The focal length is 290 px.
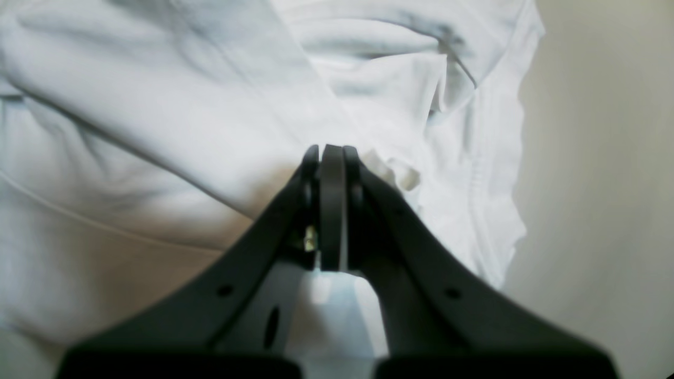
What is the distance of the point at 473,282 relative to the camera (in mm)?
60

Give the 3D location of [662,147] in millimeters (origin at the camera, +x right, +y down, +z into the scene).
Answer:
(250, -33, 218)

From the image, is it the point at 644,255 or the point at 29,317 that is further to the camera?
the point at 644,255

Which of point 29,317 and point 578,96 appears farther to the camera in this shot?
point 578,96

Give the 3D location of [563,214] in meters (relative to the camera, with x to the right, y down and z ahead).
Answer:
(0.158, 0.017, 0.202)

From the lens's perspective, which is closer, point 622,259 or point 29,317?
point 29,317

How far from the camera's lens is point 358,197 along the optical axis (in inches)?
3.69

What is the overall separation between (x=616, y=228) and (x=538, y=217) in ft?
0.22

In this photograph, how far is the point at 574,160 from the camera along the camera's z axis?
204 mm

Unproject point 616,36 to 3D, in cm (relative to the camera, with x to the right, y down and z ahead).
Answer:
(20.9, -11.5, 21.2)

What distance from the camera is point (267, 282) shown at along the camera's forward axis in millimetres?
65

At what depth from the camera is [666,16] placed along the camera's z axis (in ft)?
0.73

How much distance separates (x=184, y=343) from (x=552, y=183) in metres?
0.23

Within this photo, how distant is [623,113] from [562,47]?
0.227 feet

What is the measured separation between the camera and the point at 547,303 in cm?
19.7

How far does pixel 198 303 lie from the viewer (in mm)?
55

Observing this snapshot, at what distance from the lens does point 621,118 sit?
211mm

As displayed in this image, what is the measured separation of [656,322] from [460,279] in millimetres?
280

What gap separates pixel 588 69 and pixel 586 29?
3.0 centimetres

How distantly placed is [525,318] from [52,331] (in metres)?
0.19

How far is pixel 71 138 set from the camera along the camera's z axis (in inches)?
5.04
